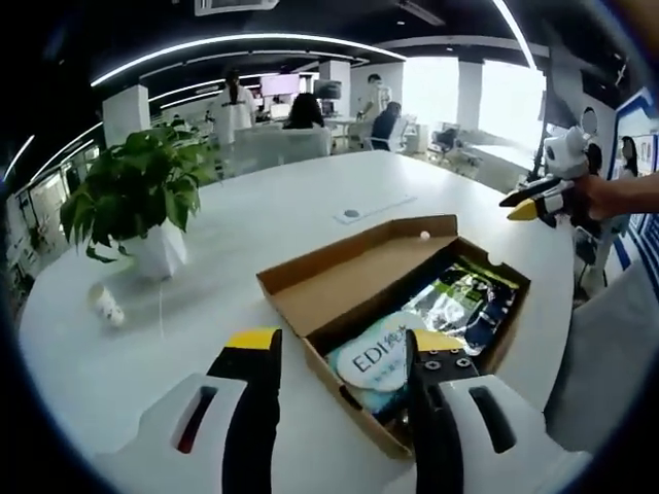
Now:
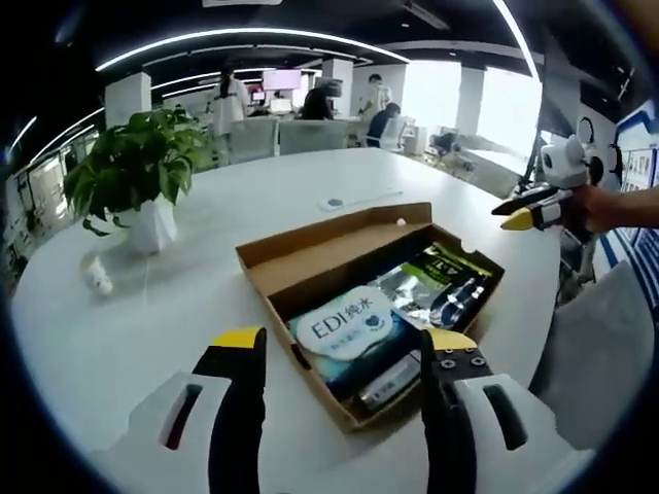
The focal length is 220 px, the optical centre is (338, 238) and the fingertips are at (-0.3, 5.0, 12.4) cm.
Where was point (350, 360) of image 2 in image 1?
[393, 391]
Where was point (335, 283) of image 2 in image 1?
[369, 309]
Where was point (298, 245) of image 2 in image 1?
[320, 266]
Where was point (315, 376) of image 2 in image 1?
[362, 410]
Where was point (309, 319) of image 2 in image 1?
[349, 352]
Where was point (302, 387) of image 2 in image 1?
[345, 418]
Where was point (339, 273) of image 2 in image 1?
[372, 297]
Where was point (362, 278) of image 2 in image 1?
[397, 302]
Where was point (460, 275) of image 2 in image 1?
[490, 290]
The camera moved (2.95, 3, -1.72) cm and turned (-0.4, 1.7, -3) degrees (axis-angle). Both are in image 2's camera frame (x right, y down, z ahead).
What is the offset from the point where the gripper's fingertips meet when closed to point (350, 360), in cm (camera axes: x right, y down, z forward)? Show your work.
Same point in image 1: (393, 391)
Lens distortion: too large to triangulate
Depth: about 18.8 cm
Right of the camera: about 1.1 cm
Down from the camera: about 11.8 cm
Offset = (right, down, depth) - fingertips = (1.1, 11.8, 18.8) - (-0.3, 5.0, 12.4) = (1.4, 6.8, 6.4) cm
Would closing now pinch that exact spot? no
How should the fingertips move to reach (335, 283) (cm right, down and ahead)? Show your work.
Same point in image 1: (369, 309)
Lens distortion: too large to triangulate
Depth: about 26.0 cm
Right of the camera = (x - centre x) * depth / focal length = (335 - 338) * 26.0 / 220 = -0.4 cm
Down from the camera = (y - centre y) * depth / focal length = (283 - 238) * 26.0 / 220 = 5.3 cm
Offset = (right, down, depth) - fingertips = (-0.4, 5.3, 26.0) - (-0.3, 5.0, 12.4) = (-0.1, 0.3, 13.6) cm
Would closing now pinch that exact spot? no
